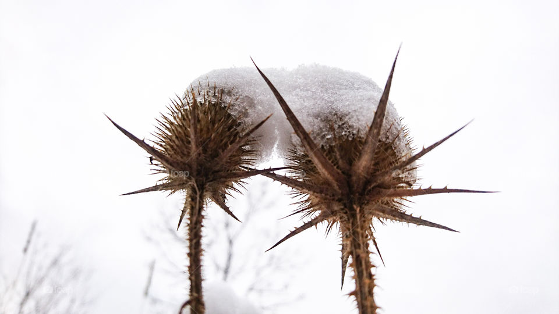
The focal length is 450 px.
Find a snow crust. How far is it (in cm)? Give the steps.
Pixel: (307, 103)
Opposite edges: (191, 85), (399, 120)
Size in the image = sqrt((399 - 191)^2 + (120 - 85)^2) = 211 px
True size ≈ 8.5 cm
Distance from the camera = focal length * true size / size in the image = 450 * 8.5 / 211 = 18.1 cm
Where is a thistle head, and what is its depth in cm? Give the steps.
Pixel: (354, 175)
Opposite edges: (255, 65), (450, 229)
Size in the image = sqrt((450 - 255)^2 + (229 - 65)^2) = 255 px
True size ≈ 8.6 cm
Distance from the camera = focal length * true size / size in the image = 450 * 8.6 / 255 = 15.2 cm
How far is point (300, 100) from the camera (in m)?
0.177
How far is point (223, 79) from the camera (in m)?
0.187
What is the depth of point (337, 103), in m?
0.173
